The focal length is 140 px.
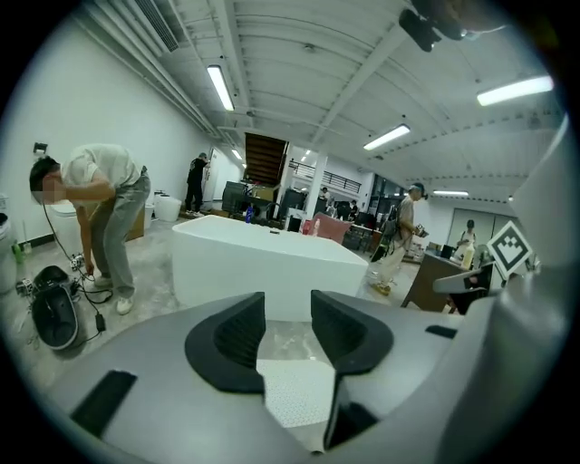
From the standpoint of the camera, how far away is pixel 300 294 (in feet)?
2.92

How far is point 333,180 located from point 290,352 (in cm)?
513.3

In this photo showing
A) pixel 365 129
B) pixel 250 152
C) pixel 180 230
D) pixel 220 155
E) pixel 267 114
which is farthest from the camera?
pixel 220 155

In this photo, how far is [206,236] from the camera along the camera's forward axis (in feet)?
2.40

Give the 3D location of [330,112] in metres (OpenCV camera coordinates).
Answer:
(0.734, -2.133, 1.989)

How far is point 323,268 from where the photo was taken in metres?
0.88

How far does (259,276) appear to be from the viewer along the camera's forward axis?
2.666 feet

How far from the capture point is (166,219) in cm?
221.1

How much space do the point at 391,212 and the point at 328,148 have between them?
2.71 meters

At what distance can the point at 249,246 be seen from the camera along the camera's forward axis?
2.537ft

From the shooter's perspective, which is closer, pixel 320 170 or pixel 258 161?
pixel 320 170

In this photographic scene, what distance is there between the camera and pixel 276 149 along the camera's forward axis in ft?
12.62

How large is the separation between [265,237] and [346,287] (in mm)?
732

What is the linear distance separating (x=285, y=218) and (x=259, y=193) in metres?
0.92

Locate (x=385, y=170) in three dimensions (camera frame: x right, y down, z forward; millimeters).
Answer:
(3170, -1953, 3792)

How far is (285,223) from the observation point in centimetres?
323.2

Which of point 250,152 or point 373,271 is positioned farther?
point 250,152

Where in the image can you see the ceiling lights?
[220,87]
